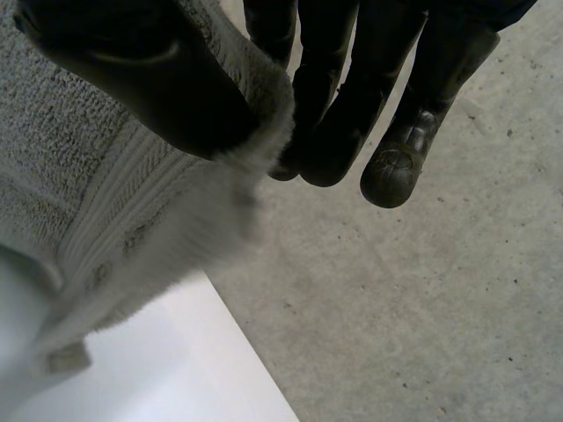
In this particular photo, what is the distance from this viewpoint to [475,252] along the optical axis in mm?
579

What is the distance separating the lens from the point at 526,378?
1.859ft

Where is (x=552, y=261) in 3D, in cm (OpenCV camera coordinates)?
(44.0, 8.6, 55.2)

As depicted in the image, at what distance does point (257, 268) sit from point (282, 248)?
6.5cm

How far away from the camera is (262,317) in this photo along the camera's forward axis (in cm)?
67.0

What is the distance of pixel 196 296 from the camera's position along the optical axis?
619 millimetres

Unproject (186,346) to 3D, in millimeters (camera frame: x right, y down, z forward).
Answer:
(-139, 211, 525)

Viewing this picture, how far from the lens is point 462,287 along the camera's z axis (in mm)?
586

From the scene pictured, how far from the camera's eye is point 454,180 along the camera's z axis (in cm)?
58.3

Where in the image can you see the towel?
(185,211)

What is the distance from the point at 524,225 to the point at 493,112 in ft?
0.627

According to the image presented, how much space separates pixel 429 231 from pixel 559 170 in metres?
0.216

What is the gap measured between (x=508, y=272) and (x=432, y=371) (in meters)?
0.213

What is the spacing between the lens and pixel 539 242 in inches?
21.85

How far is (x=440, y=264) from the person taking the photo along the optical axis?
59.3 cm
